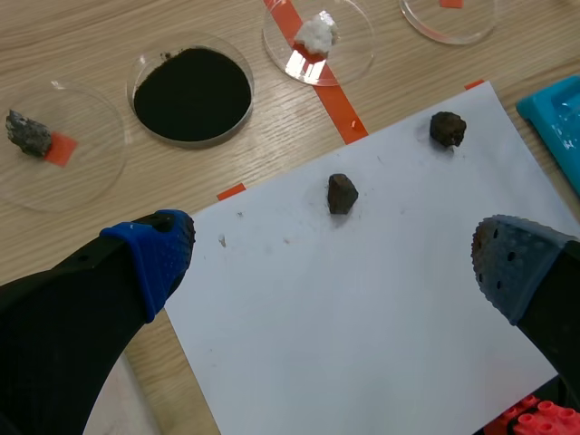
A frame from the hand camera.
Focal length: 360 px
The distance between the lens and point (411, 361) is 23.5 centimetres.
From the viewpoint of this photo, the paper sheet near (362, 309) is 23.8 centimetres away.
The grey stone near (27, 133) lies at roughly 22.0 centimetres from the camera.
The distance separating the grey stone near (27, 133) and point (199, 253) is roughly 13.0 centimetres.
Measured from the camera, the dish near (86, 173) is 23.7 centimetres away.
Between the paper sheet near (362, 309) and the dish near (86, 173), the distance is 20.7 centimetres.
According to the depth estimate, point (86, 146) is 24.2 centimetres from the camera.
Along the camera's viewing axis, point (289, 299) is 23.4 centimetres out.
